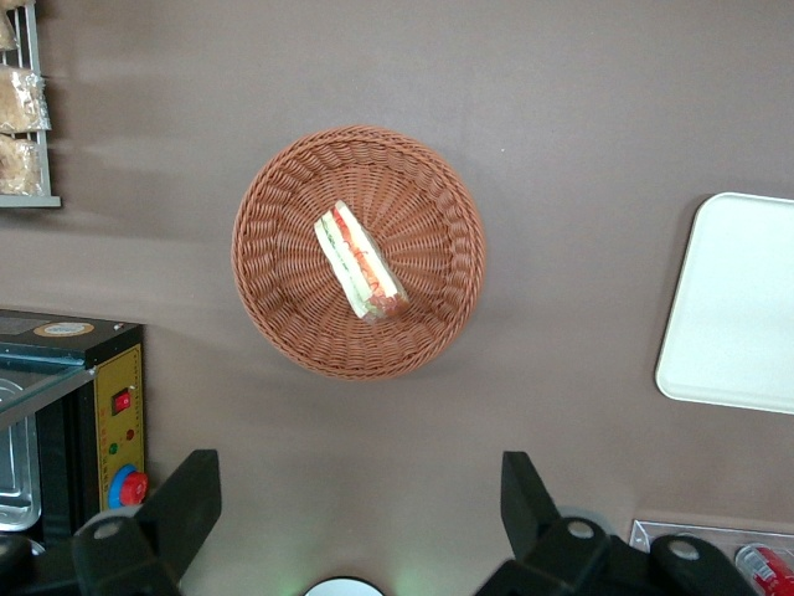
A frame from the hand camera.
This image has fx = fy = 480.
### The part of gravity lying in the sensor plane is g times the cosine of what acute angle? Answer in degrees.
78

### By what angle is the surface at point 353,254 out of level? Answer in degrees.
40

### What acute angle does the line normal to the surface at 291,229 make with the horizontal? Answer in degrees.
82

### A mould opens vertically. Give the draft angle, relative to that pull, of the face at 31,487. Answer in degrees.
80

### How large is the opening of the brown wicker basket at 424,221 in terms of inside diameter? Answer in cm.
28

